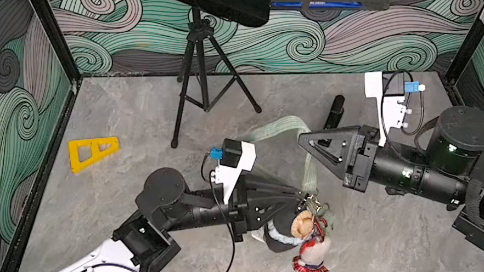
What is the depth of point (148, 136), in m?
1.087
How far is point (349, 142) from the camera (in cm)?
50.0
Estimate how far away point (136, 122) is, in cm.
111.4
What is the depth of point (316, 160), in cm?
103.7
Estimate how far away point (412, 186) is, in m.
0.476
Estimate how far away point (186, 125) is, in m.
1.122
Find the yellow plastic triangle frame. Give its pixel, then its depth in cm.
(87, 152), 103.7 cm
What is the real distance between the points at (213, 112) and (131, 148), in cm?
24.6
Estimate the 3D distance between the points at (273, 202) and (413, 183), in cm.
20.7
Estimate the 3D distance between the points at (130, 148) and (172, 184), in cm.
55.3
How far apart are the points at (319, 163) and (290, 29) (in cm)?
39.0
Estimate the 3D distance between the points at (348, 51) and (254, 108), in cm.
34.9
